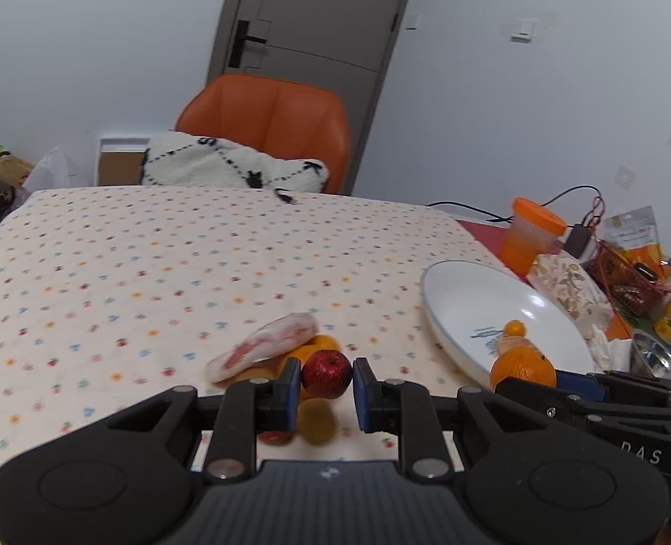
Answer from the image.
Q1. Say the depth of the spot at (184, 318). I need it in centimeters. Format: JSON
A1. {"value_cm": 25.5}

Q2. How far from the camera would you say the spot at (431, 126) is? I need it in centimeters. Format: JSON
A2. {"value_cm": 136.2}

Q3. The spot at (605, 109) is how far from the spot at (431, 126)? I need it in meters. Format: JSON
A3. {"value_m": 0.784}

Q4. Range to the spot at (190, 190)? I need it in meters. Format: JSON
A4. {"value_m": 0.461}

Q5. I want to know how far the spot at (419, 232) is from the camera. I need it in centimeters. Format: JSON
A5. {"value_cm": 53.6}

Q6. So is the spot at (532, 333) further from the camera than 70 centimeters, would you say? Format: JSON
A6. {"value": false}

